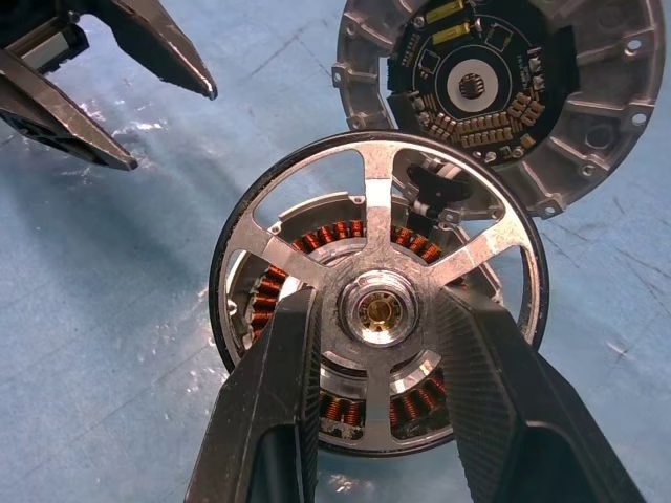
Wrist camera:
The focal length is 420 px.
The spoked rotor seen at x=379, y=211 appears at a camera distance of 9.9 centimetres.
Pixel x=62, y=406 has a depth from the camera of 16.0 centimetres.
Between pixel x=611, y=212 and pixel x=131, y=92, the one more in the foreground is pixel x=611, y=212.
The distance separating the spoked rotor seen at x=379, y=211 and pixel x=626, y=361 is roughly 14.3 centimetres.
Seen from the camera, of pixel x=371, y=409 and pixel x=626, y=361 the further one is pixel x=626, y=361.
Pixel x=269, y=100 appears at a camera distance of 25.0 centimetres.
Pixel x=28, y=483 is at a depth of 14.6 centimetres.
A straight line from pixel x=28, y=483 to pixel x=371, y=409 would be 13.3 centimetres long.
